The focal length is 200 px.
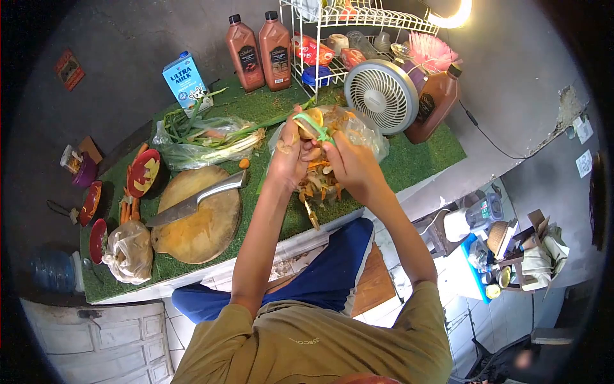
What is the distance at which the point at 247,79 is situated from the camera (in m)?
0.486

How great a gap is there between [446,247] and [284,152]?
1115mm

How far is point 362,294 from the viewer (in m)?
1.012

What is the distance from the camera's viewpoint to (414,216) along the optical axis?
3.437 feet

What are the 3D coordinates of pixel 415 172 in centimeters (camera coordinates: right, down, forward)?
(28.8, -7.0, 45.0)

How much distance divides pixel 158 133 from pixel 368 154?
517 millimetres

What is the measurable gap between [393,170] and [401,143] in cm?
9.9

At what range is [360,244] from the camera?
627 mm

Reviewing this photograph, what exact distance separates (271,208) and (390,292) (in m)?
1.054

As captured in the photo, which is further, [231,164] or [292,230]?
[231,164]

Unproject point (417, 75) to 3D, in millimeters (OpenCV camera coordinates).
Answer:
(326, -363, 418)

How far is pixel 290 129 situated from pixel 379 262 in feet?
3.343

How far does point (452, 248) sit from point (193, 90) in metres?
1.430

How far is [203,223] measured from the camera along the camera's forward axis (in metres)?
0.386

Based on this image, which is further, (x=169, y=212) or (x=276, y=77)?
(x=276, y=77)

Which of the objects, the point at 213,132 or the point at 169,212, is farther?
the point at 213,132

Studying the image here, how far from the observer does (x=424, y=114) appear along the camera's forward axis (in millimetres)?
380

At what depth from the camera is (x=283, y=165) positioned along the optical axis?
0.295 m

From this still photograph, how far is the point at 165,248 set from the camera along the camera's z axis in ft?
1.217

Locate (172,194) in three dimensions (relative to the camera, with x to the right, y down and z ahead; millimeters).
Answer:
(-329, -13, 409)

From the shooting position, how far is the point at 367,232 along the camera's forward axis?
65.2 centimetres
